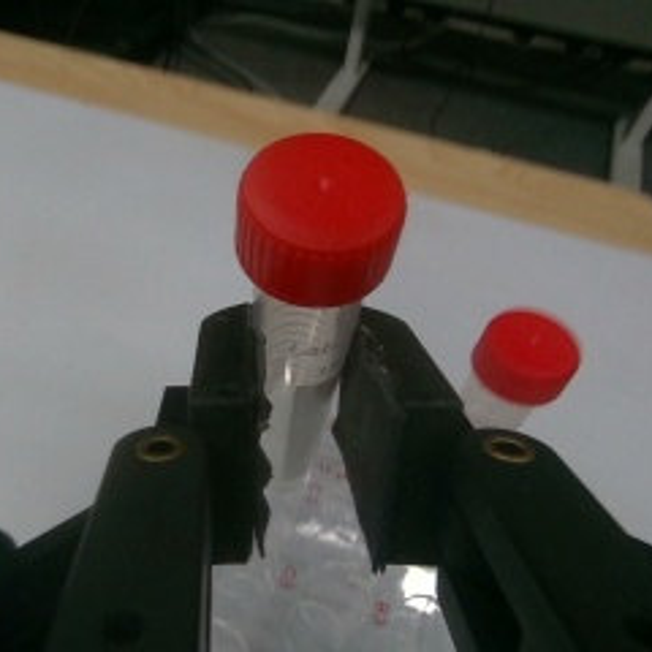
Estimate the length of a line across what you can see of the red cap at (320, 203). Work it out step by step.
Actual span ≈ 1.8 cm
Endpoints: (320, 134), (320, 305)
Apparent span = 305 − 134 = 171 px
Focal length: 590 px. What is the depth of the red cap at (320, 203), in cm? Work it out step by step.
Depth = focal length × actual span ÷ apparent span = 590 × 1.8 ÷ 171 = 6.2 cm
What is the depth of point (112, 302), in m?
0.298
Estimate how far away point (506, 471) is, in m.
0.066
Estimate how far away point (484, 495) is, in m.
0.062
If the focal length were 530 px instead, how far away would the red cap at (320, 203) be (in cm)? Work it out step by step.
Depth = focal length × actual span ÷ apparent span = 530 × 1.8 ÷ 171 = 5.6 cm
